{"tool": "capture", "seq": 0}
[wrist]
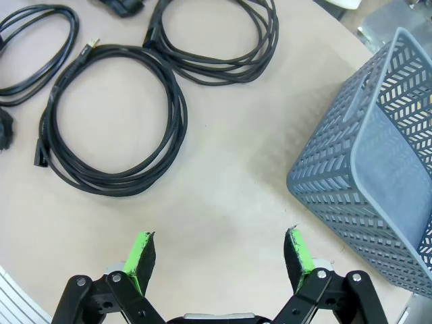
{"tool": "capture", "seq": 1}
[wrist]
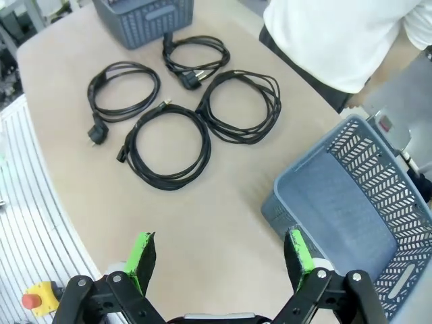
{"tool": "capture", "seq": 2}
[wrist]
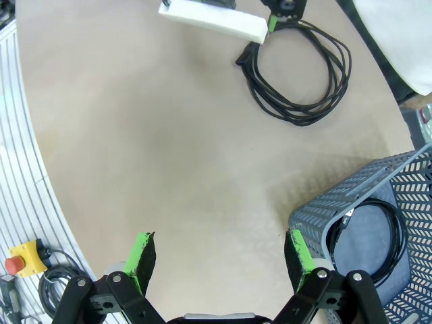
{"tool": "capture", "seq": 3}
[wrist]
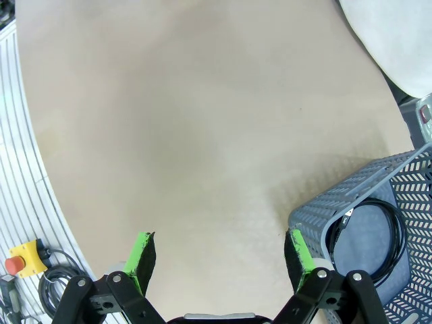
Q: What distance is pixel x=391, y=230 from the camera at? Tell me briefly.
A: The photo places pixel x=391, y=230 at a depth of 34.5 cm.
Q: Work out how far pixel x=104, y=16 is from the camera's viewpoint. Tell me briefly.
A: Looking through the camera, pixel x=104, y=16 is about 32.9 cm away.
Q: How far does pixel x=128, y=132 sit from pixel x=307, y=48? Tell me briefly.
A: The distance from pixel x=307, y=48 to pixel x=128, y=132 is 31.2 cm.
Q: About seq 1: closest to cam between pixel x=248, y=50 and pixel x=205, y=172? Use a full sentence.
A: Measured from the camera, the closer of pixel x=248, y=50 and pixel x=205, y=172 is pixel x=205, y=172.
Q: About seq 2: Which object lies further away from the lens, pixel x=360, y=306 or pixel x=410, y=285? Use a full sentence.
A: In terms of distance to the camera, between pixel x=360, y=306 and pixel x=410, y=285 the larger belongs to pixel x=410, y=285.
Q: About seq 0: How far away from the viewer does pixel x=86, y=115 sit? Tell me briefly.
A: The z-distance from the camera to pixel x=86, y=115 is 24.1 cm.
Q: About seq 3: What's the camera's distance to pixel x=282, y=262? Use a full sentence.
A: Seen from the camera, pixel x=282, y=262 lies at a depth of 33.4 cm.
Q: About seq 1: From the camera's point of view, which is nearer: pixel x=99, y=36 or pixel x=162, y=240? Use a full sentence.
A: Weighing pixel x=99, y=36 against pixel x=162, y=240 for camera distance, the nearer is pixel x=162, y=240.
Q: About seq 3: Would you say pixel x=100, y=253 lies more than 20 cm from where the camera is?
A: yes
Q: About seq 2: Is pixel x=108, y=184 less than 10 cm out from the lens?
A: no
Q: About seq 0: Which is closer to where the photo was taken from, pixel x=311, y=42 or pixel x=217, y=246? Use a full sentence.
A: Between pixel x=311, y=42 and pixel x=217, y=246, the one closer to the camera is pixel x=217, y=246.
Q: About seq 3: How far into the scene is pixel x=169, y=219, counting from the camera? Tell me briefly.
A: The photo places pixel x=169, y=219 at a depth of 32.7 cm.
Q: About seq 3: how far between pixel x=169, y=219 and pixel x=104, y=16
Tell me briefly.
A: As the crow flies, pixel x=169, y=219 to pixel x=104, y=16 is 35.2 cm.
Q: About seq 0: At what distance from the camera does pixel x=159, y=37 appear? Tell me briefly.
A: The photo places pixel x=159, y=37 at a depth of 25.5 cm.
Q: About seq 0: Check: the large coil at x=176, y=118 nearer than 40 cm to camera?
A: yes
